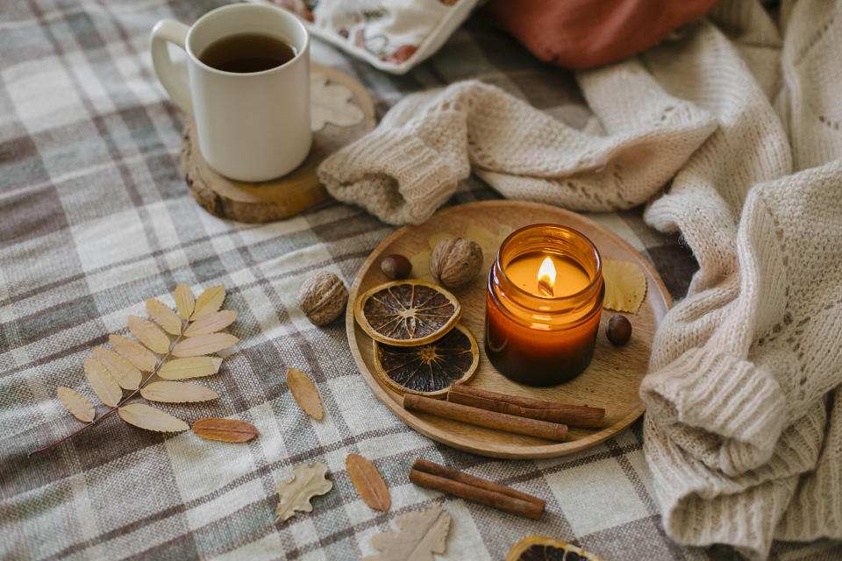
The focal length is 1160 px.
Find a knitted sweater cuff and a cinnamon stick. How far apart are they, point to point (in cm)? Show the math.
Knitted sweater cuff: pixel (717, 408), depth ~ 60.9 cm
Cinnamon stick: pixel (486, 418), depth ~ 64.7 cm
Offset in the image plane ~ 12.0 cm
Depth offset = 64.7 - 60.9 = 3.8 cm
Total distance = sqrt(offset in the image plane**2 + depth offset**2) = sqrt(12.0**2 + 3.8**2) = 12.6 cm
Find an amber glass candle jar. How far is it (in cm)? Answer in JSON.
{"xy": [543, 304], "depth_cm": 62.9}
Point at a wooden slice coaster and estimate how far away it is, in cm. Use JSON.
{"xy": [283, 187], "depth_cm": 76.4}
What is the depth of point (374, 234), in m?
0.759
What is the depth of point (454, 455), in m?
0.650
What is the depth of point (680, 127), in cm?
74.2
